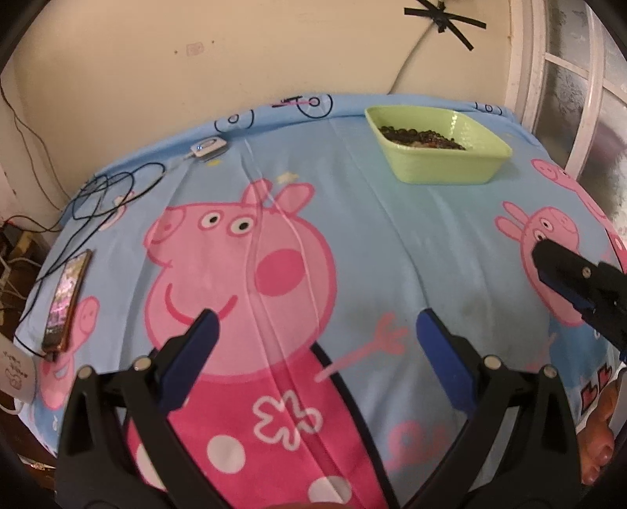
- pixel x=481, y=361 range from camera: 0.065m
- pixel x=472, y=262 ↔ the bedsheet at x=391, y=219 distance: 0.086m
- distance from camera to the bedsheet at x=391, y=219: 0.221m
- pixel x=472, y=262 depth from viewpoint: 0.177m
